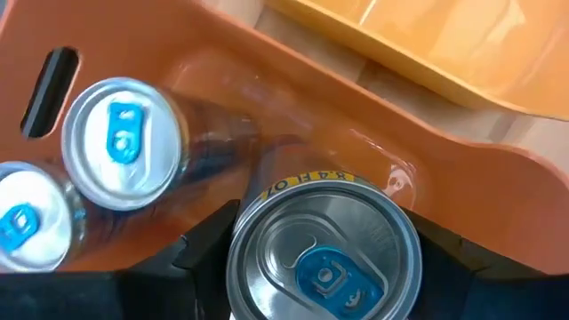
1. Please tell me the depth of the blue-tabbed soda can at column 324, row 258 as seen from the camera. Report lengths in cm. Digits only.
7.6
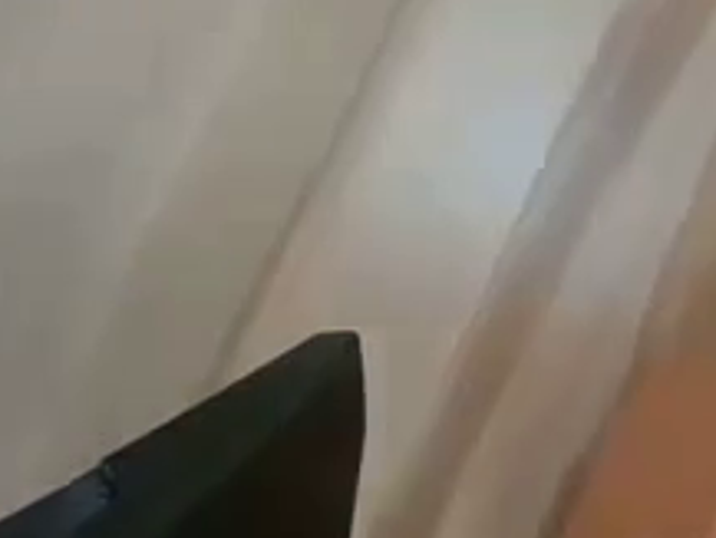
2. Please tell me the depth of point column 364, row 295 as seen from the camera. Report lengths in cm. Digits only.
29.0
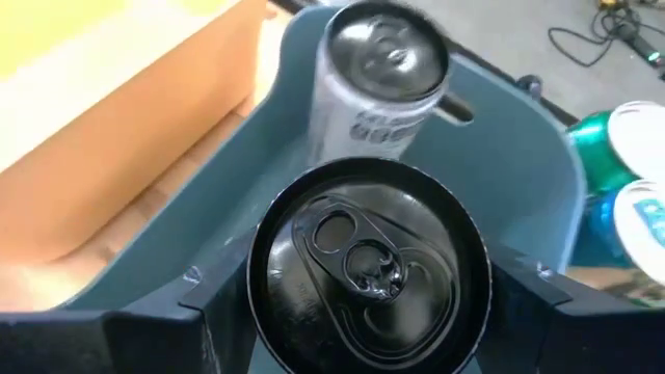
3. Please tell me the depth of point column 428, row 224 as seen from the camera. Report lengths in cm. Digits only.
8.5
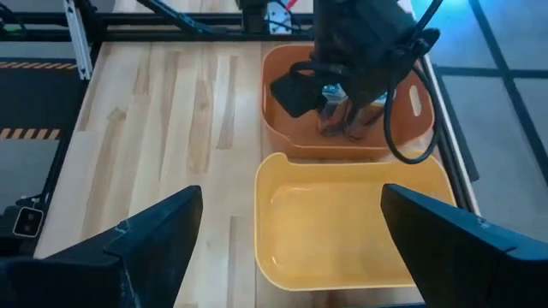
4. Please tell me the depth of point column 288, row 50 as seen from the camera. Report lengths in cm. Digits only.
50.0
